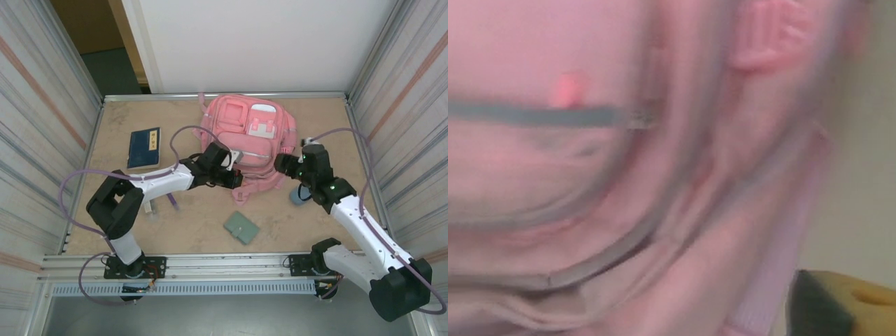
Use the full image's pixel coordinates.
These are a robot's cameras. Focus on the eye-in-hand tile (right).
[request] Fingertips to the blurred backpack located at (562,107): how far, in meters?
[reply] 0.159 meters from the fingertips.
